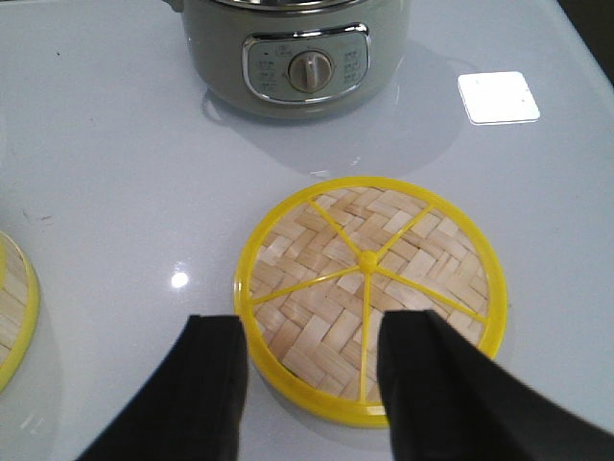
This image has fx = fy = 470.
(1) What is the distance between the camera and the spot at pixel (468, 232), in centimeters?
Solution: The depth is 41 centimeters.
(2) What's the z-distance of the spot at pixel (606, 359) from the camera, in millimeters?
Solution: The depth is 368 millimeters.
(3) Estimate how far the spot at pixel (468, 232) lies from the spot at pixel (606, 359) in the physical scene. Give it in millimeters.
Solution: I get 140 millimeters.
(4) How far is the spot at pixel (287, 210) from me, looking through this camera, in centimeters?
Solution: 43 centimeters or so.
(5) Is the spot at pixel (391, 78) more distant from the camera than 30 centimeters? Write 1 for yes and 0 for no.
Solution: 1
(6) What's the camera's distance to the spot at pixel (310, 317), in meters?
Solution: It's about 0.36 meters away.
